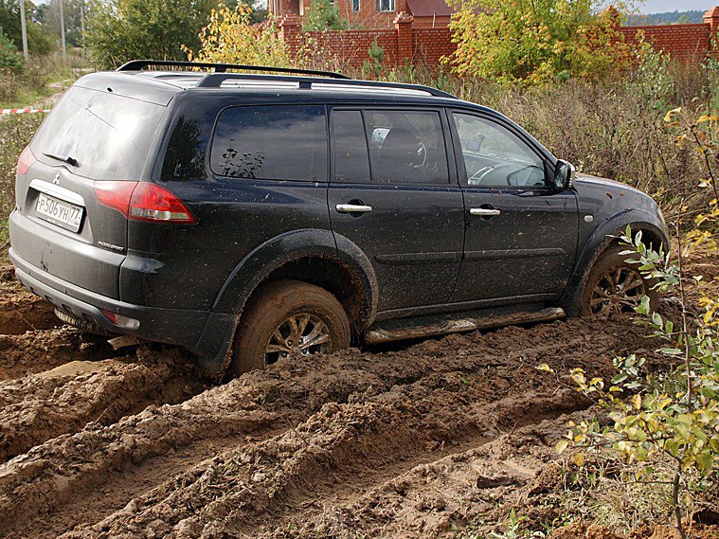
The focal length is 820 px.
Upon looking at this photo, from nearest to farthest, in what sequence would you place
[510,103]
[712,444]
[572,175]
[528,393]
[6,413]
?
[712,444] < [6,413] < [528,393] < [572,175] < [510,103]

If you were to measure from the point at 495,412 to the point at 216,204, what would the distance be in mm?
2099

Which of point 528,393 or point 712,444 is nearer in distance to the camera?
point 712,444

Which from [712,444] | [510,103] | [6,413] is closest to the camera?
[712,444]

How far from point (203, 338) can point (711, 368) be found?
2.77 m

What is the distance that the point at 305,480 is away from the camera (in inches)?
161

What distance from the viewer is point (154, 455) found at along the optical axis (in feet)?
13.8

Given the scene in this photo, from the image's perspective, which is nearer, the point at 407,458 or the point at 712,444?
the point at 712,444

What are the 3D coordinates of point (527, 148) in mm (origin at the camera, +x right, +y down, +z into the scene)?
(1317, -952, 6471)

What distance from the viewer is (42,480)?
12.4 ft

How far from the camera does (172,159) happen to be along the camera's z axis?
4.71 metres

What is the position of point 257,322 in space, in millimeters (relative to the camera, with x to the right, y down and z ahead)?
(-629, 326, 5068)

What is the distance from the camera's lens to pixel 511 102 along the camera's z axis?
563 inches

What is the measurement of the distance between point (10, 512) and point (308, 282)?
7.98 feet

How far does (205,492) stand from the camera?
378cm

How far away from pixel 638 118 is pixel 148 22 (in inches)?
900

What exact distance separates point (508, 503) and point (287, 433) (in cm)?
125

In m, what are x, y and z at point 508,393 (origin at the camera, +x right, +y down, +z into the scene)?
(0.96, 0.80, 5.34)

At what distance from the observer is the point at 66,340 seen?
5.63 m

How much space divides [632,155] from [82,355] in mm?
8222

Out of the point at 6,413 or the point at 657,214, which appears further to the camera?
the point at 657,214

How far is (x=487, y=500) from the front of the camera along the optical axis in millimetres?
3884

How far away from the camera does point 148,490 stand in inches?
155
